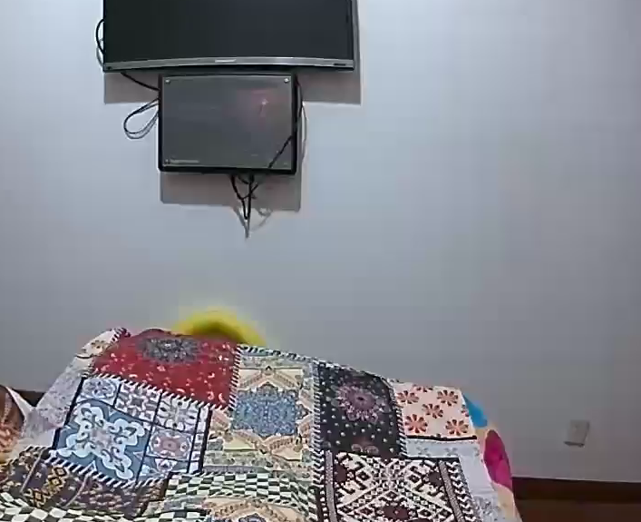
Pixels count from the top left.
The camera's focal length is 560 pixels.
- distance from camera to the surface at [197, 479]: 68 cm
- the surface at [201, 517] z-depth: 55 cm
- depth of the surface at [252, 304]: 170 cm
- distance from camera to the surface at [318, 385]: 95 cm
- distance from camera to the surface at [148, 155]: 163 cm
